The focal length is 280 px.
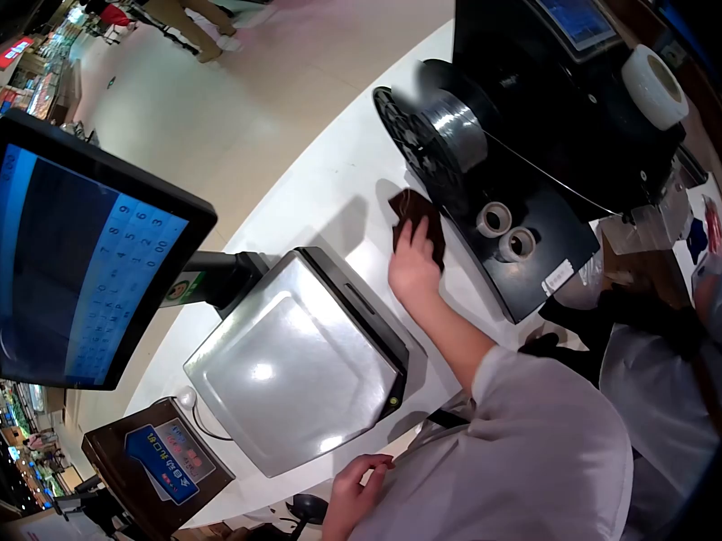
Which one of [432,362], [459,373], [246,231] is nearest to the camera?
[459,373]

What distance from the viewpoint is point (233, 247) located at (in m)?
0.597

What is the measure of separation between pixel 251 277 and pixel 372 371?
299mm

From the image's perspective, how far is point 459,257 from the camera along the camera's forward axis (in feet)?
1.661

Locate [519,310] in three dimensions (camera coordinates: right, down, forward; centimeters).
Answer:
(28.1, 7.2, 43.1)

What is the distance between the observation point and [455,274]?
51.0cm

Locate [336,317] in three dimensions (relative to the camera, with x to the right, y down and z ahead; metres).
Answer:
(-0.035, 0.067, 0.395)

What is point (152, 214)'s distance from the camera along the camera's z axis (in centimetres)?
18.8

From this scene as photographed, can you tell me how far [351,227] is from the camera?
0.547m

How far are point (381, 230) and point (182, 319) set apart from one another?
60.1 cm

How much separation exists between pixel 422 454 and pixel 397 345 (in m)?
0.198

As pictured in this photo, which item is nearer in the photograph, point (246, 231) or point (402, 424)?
point (402, 424)

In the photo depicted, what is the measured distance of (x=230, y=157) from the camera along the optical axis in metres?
1.717

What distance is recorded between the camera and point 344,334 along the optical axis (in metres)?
0.393

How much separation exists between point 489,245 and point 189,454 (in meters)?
0.904

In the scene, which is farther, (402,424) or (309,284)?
(402,424)

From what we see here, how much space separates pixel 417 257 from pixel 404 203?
0.118 meters

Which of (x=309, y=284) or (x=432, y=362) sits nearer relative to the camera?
(x=309, y=284)

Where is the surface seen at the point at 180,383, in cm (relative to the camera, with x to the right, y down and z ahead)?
(-53.0, 34.8, 65.3)

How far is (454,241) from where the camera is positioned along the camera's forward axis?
50.7 centimetres

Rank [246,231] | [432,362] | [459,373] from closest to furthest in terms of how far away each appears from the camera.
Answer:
[459,373], [432,362], [246,231]

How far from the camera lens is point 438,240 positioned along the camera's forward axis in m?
0.510

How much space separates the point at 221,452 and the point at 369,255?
730 millimetres
